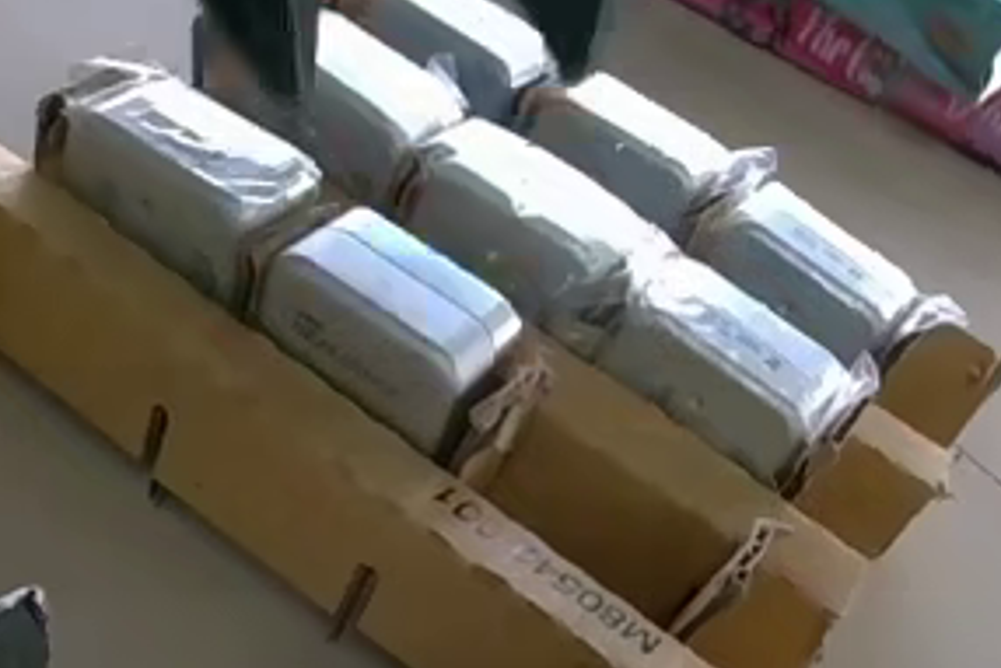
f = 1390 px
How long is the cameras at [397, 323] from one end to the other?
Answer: 4.6 centimetres
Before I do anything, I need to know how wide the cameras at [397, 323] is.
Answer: 3.0 centimetres
